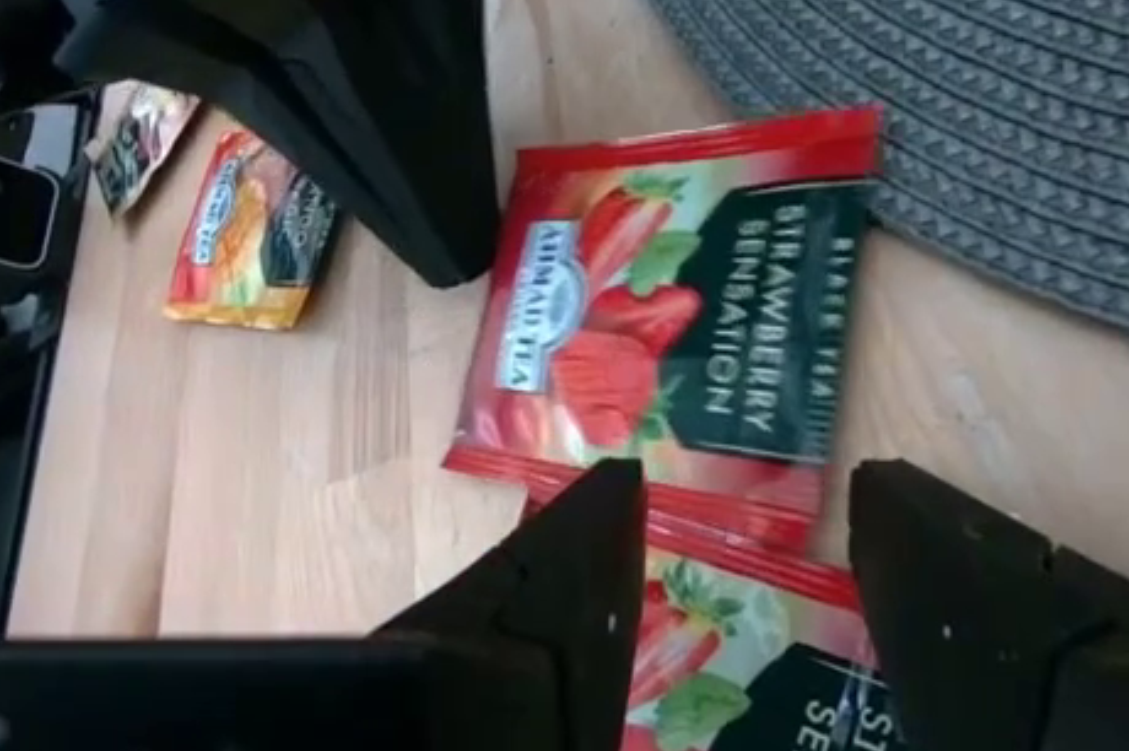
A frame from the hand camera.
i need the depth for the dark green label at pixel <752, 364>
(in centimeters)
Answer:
approximately 12.2cm
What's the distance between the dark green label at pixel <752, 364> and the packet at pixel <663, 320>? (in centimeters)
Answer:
approximately 1.9cm
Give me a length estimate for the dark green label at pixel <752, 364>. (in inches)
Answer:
approximately 1.7in
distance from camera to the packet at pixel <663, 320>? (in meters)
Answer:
approximately 0.134m
